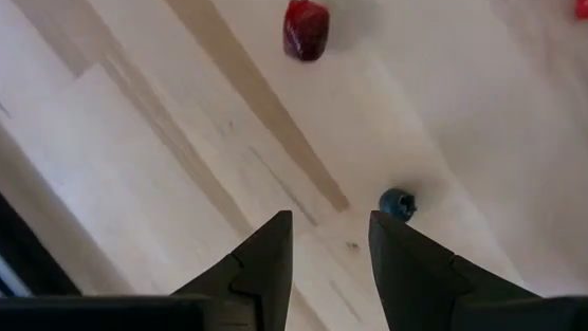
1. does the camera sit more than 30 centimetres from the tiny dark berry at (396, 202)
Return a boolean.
False
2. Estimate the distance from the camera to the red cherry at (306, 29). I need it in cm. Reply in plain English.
Measured from the camera, the red cherry at (306, 29) is 12.5 centimetres away.
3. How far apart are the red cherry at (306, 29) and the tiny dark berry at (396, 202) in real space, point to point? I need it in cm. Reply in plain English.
In the real scene, the red cherry at (306, 29) and the tiny dark berry at (396, 202) are separated by 7.7 centimetres, point to point.
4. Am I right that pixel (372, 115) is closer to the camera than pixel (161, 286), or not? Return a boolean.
True
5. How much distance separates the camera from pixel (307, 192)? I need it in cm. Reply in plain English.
Pixel (307, 192) is at a depth of 15.3 centimetres.
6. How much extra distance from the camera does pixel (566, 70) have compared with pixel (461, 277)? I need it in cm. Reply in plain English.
Pixel (566, 70) is more remote from the camera than pixel (461, 277) by 6.6 centimetres.
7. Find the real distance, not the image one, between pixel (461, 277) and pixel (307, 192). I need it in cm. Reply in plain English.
Measured point to point, pixel (461, 277) and pixel (307, 192) are 9.3 centimetres apart.
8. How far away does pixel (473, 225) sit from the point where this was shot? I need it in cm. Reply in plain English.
In camera coordinates, pixel (473, 225) has a depth of 14.6 centimetres.
